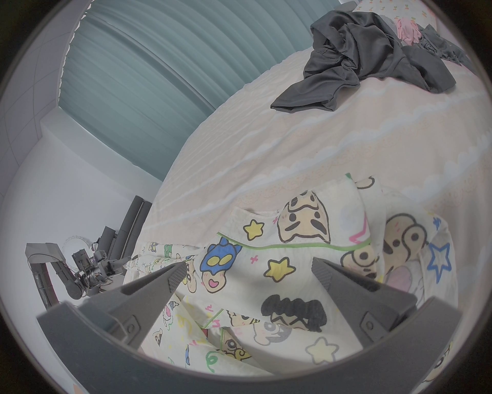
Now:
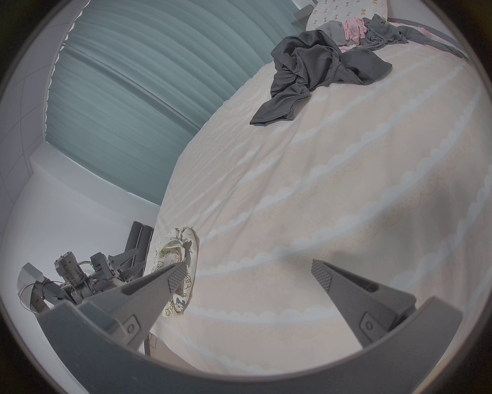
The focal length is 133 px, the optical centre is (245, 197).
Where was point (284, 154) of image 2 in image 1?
[318, 159]
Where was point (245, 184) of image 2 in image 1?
[248, 191]
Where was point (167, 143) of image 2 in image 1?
[180, 121]
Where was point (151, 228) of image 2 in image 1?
[150, 206]
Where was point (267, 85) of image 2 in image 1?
[297, 69]
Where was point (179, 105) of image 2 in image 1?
[197, 82]
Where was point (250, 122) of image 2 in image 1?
[272, 106]
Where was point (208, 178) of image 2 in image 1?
[208, 168]
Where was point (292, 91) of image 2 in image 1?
[335, 75]
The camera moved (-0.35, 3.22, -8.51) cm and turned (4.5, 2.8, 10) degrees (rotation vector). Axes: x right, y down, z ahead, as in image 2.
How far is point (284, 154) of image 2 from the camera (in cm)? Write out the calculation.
Match in image 1: (318, 159)
Lens distortion: too large to triangulate
Depth ≈ 21.7 cm
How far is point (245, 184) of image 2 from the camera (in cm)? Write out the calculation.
Match in image 1: (248, 191)
Lens distortion: small
Without the rotation = (248, 191) rotated by (-4.5, -2.8, -10) degrees = (241, 202)
Disparity in y = 202 - 184 = 18 px
Pixels from centre = 202 - 197 = 5 px
Depth = (focal length × move down - pixels from centre × move ahead) / disparity = (133 × 3.22 - 5 × (-8.51)) / 18 = (428.26 - (-42.55)) / 18 = 470.81 / 18 = 26.2 cm
